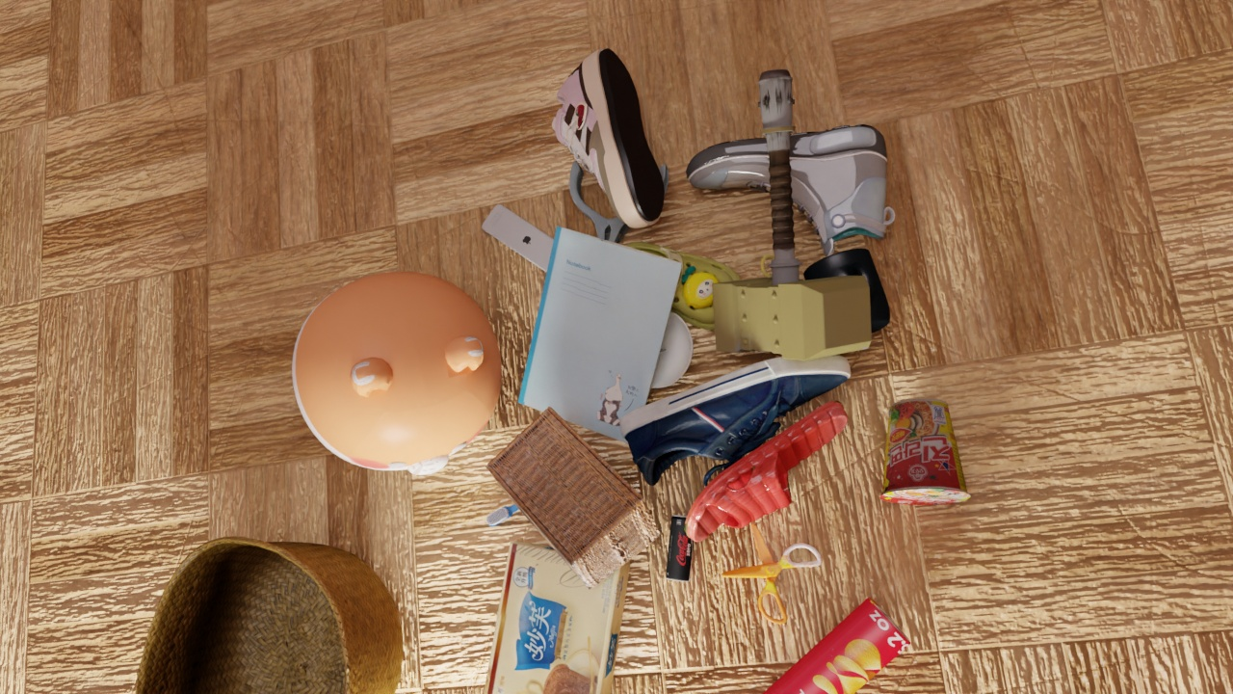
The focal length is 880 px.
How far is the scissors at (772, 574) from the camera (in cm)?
109.5
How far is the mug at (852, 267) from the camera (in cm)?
107.9
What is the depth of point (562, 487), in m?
1.039
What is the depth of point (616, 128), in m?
1.143
